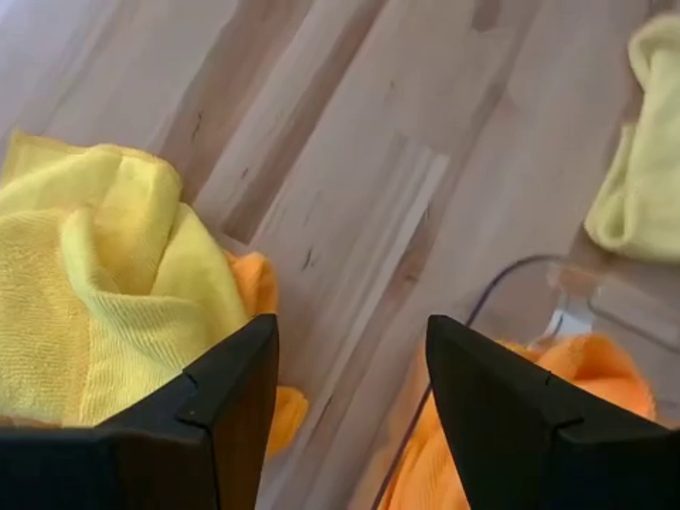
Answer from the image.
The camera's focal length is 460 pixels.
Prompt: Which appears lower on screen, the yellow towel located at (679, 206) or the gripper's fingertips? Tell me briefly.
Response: The gripper's fingertips are lower in the photo.

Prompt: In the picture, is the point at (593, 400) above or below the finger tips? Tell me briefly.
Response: In the picture, the point at (593, 400) is below the finger tips.

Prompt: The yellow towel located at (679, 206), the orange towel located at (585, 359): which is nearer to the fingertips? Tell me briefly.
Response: It's the orange towel that's closer.

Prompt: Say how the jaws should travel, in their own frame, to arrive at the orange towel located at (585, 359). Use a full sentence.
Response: It's 11.6 cm to the right, 6.2 cm down and 8.9 cm forward.

